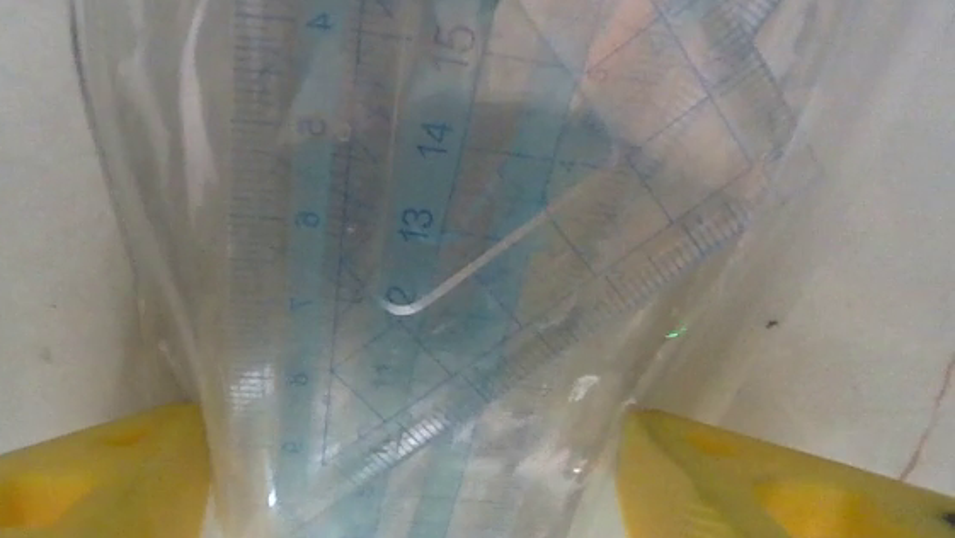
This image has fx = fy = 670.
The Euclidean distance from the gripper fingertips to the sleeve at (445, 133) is 4.6 cm.
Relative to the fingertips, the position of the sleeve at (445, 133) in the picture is higher.
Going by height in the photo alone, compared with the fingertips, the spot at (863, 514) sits lower.
